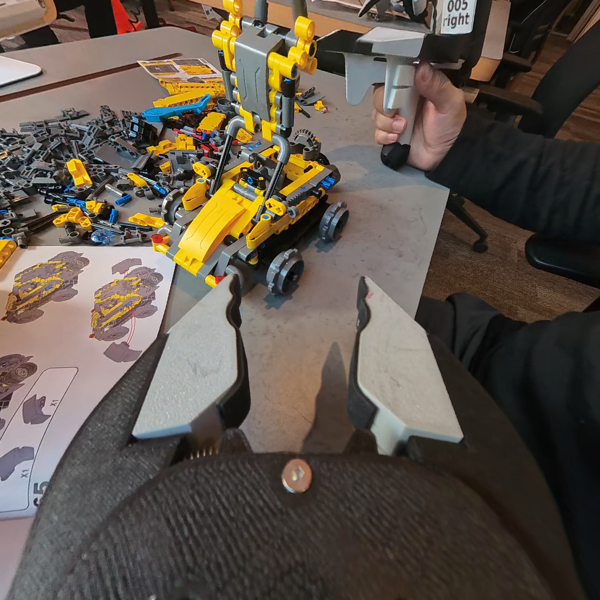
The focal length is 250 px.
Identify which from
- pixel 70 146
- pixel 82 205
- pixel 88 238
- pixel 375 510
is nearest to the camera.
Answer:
pixel 375 510

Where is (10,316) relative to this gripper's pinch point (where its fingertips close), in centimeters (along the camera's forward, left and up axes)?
(2.0, 19.8, -2.6)

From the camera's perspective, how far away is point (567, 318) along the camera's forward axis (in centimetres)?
23.7

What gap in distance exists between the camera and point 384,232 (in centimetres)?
27.1

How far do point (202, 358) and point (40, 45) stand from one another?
265.0 centimetres

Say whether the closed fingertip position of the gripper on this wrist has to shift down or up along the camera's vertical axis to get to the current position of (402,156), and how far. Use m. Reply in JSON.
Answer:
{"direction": "up", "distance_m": 0.174}

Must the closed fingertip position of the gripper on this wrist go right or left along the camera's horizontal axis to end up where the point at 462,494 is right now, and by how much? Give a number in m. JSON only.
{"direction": "right", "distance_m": 0.032}

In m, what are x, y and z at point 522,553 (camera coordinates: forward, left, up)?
(0.042, -0.038, -0.043)

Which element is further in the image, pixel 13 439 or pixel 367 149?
pixel 367 149

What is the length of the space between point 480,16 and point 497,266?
4.284 ft

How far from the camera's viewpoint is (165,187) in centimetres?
26.3

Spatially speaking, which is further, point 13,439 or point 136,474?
point 13,439

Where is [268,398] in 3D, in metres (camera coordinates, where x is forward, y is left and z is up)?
(0.164, 0.020, -0.064)

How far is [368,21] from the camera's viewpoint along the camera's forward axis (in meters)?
0.514

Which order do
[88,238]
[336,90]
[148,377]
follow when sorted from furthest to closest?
1. [336,90]
2. [88,238]
3. [148,377]

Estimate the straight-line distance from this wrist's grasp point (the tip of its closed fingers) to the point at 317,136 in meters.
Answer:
0.327

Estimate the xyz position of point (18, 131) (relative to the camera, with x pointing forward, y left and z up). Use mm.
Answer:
(303, 338, 203)

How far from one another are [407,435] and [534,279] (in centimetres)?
164.4

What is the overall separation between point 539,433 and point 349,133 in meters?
0.432

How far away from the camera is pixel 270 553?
41 millimetres

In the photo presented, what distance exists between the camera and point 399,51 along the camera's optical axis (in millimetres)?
221

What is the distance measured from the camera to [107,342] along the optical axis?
0.167 metres

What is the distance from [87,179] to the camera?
0.255 m

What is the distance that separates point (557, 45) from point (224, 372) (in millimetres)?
6908

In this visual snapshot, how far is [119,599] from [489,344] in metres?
0.361

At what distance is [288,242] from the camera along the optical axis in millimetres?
214

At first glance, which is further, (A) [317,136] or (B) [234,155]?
(A) [317,136]
